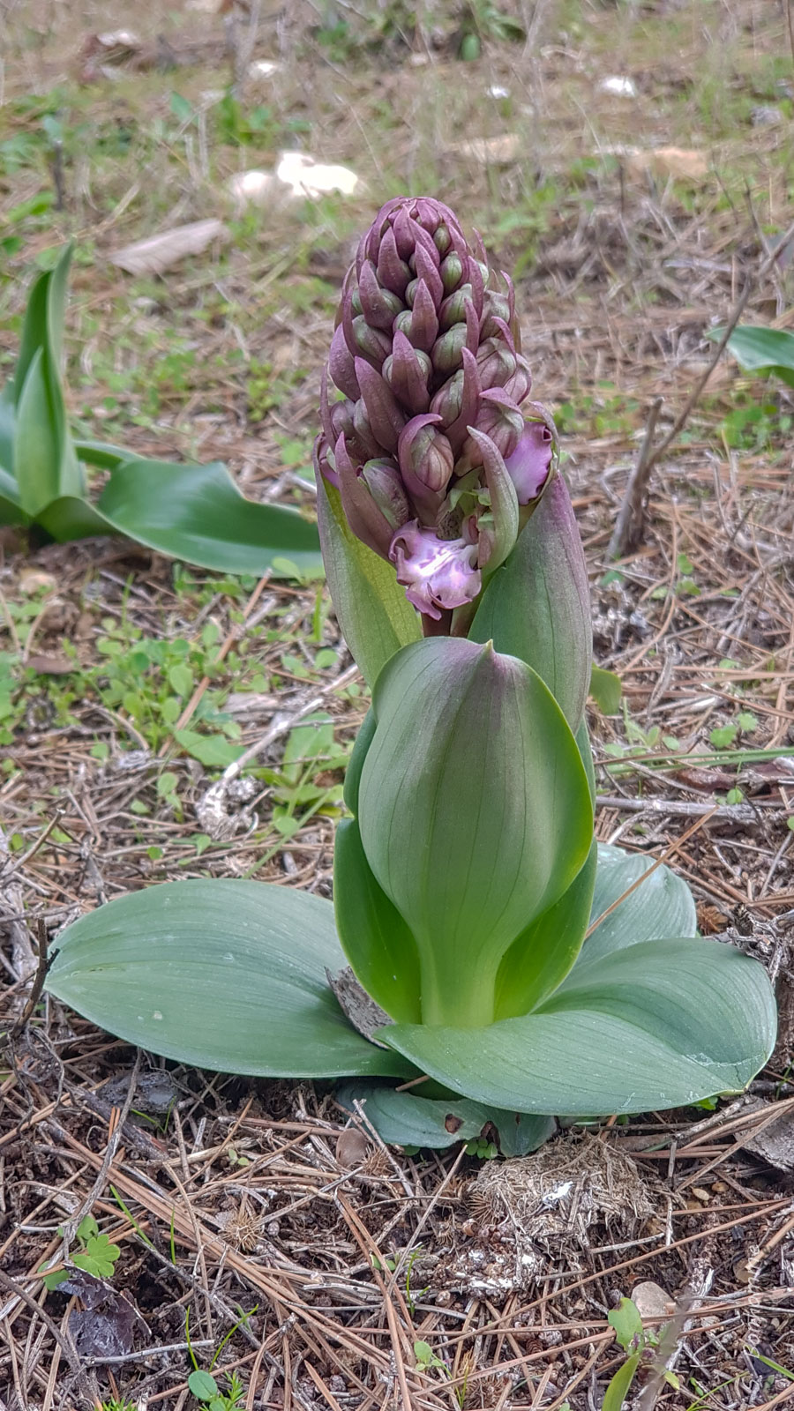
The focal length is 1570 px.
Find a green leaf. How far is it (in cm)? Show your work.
Location: (615, 1036)
Edges: (420, 1070), (773, 1005)
Apparent size = √((773 - 420)² + (1070 - 1005)²) = 359 px
Real size ≈ 10.3 cm
Depth = focal length · real size / apparent size = 1570 · 10.3 / 359 = 45.0 cm
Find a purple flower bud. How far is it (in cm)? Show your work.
Location: (362, 505)
Edges: (336, 442), (385, 557)
Apparent size = √((385 - 336)² + (557 - 442)²) = 125 px
Real size ≈ 3.4 cm
Depth = focal length · real size / apparent size = 1570 · 3.4 / 125 = 42.7 cm
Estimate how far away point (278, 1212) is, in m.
0.473
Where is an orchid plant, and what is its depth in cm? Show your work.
Location: (444, 783)
Edges: (430, 205), (444, 1143)
Apparent size = √((444 - 430)² + (1143 - 205)²) = 938 px
Real size ≈ 27.1 cm
Depth = focal length · real size / apparent size = 1570 · 27.1 / 938 = 45.4 cm
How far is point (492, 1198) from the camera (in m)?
0.466
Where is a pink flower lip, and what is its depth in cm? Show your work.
Location: (436, 568)
Edges: (396, 533), (472, 600)
Apparent size = √((472 - 396)² + (600 - 533)²) = 101 px
Real size ≈ 2.8 cm
Depth = focal length · real size / apparent size = 1570 · 2.8 / 101 = 43.5 cm
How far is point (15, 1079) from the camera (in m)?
0.515
